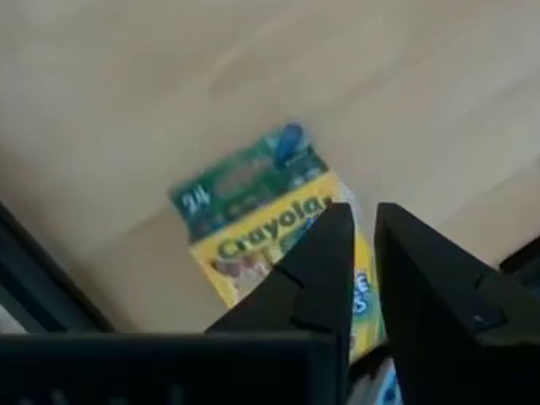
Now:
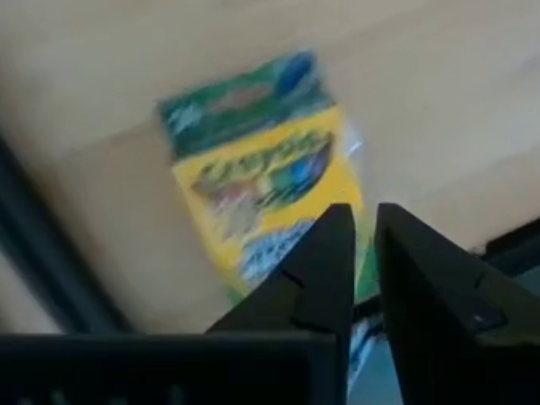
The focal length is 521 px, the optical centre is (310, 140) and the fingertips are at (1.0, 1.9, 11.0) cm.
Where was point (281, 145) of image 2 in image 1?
[285, 215]
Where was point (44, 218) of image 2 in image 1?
[86, 317]
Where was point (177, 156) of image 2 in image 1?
[193, 237]
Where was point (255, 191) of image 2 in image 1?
[268, 260]
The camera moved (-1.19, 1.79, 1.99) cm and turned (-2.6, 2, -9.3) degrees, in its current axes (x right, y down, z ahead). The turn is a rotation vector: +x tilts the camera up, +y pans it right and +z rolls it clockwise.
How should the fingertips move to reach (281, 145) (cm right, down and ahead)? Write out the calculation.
Same point in image 1: (285, 215)
Lens distortion: small
Corrected for the turn = (285, 215) rotated by (2.6, -2, 9.3) degrees = (257, 185)
Disparity in y = 185 - 145 = 40 px
Pixels from centre = 185 - 140 = 45 px
Depth = (focal length * move down - pixels from centre * move ahead) / disparity = (521 * 1.79 - 45 * 1.99) / 40 = (932.59 - 89.55) / 40 = 843.04 / 40 = 21.1 cm
Right of the camera = (x - centre x) * depth / focal length = (281 - 310) * 21.1 / 521 = -1.2 cm
Down from the camera = (y - centre y) * depth / focal length = (145 - 140) * 21.1 / 521 = 0.2 cm
From the fingertips = (right, down, depth) - fingertips = (-1.2, 0.2, 21.1) - (1.0, 1.9, 11.0) = (-2.2, -1.7, 10.1) cm
If I closed now, would that point be between the fingertips? no
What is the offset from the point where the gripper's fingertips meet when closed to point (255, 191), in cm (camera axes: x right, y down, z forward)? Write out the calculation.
Same point in image 1: (268, 260)
Lens distortion: small
Corrected for the turn = (268, 260) rotated by (2.6, -2, 9.3) degrees = (233, 226)
Disparity in y = 226 - 191 = 35 px
Pixels from centre = 226 - 140 = 86 px
Depth = (focal length * move down - pixels from centre * move ahead) / disparity = (521 * 1.79 - 86 * 1.99) / 35 = (932.59 - 171.14) / 35 = 761.45 / 35 = 21.8 cm
Right of the camera = (x - centre x) * depth / focal length = (255 - 310) * 21.8 / 521 = -2.3 cm
Down from the camera = (y - centre y) * depth / focal length = (191 - 140) * 21.8 / 521 = 2.1 cm
From the fingertips = (right, down, depth) - fingertips = (-2.3, 2.1, 21.8) - (1.0, 1.9, 11.0) = (-3.3, 0.2, 10.8) cm
If I closed now, would that point be between the fingertips? no
